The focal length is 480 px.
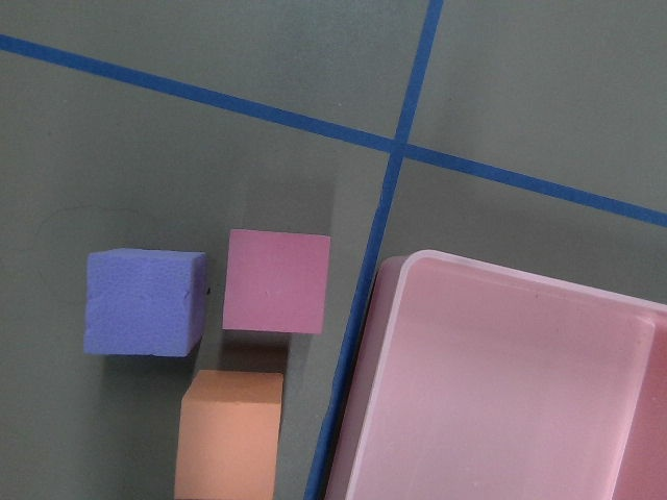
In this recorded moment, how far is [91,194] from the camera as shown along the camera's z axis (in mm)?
334

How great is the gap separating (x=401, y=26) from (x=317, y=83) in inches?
2.93

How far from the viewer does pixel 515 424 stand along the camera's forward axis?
37.1cm

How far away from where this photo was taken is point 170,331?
28.5cm

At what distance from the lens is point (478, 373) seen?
0.366 m

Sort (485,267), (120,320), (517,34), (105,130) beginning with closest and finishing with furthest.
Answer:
1. (485,267)
2. (120,320)
3. (105,130)
4. (517,34)

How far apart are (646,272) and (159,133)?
38.3 cm

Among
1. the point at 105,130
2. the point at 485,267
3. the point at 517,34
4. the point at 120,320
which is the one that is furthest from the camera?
the point at 517,34

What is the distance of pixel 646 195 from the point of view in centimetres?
37.3

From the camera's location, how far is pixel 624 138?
369 millimetres

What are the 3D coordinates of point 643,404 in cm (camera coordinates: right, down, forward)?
(24.4, 12.3, 37.7)

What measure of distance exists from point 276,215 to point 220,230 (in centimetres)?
4.2

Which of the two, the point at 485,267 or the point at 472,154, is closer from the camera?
the point at 485,267

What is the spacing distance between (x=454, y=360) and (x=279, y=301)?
153 millimetres

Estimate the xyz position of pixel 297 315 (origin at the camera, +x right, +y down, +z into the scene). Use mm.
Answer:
(-22, 41, 292)

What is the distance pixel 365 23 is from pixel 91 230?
0.798ft

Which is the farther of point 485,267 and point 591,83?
point 591,83

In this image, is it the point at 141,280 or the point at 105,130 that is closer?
the point at 141,280

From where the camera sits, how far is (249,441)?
294 millimetres

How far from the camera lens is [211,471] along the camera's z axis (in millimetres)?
292

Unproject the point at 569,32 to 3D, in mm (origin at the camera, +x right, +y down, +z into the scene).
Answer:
(177, -162, 360)

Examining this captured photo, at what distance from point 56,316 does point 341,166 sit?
0.227 metres

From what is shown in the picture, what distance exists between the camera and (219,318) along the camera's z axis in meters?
0.347
